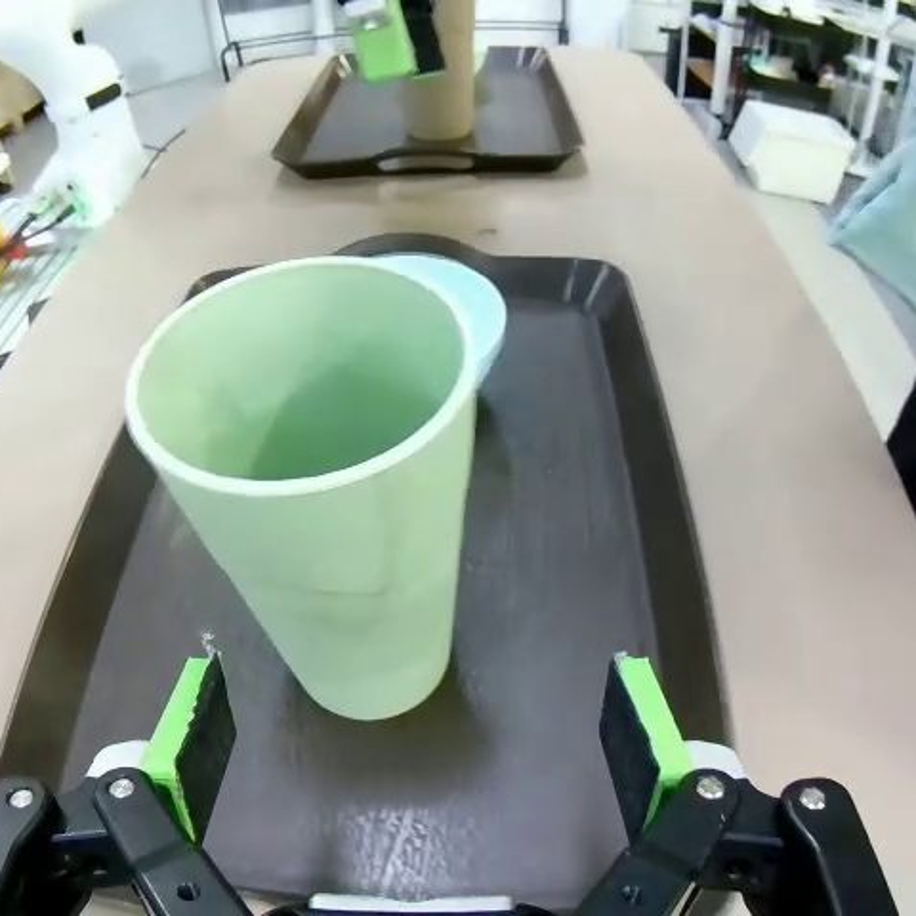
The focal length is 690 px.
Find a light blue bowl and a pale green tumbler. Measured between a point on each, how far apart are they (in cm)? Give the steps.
Light blue bowl: pixel (489, 306), depth ≈ 34.9 cm
Pale green tumbler: pixel (304, 395), depth ≈ 21.5 cm
Offset across the image ≈ 10.0 cm
Depth offset = 34.9 - 21.5 = 13.4 cm
Total distance = √(offset across the image² + depth offset²) = √(10.0² + 13.4²) = 16.7 cm
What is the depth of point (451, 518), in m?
0.179
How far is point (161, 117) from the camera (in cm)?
326.2
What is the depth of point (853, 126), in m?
2.342
